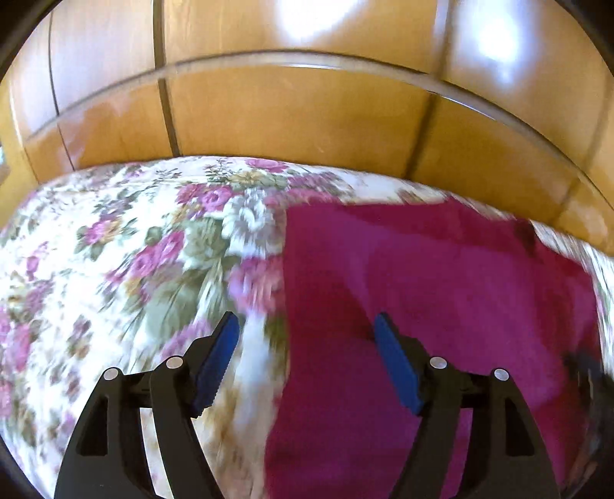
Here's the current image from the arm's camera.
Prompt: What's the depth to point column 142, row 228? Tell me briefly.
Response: About 19.8 cm from the camera.

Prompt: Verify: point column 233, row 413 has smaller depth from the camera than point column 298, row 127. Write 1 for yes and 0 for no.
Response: 1

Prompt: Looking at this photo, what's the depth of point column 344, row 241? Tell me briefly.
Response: Depth: 17.9 cm.

